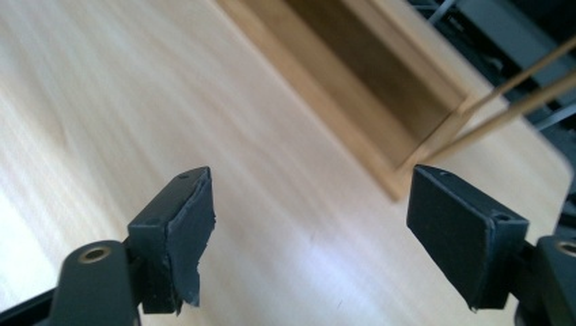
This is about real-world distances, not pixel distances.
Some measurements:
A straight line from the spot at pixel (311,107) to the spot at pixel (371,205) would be 105 mm long.
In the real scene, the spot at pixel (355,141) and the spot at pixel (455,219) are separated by 210 mm, point to point.
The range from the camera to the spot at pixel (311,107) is 281 mm.
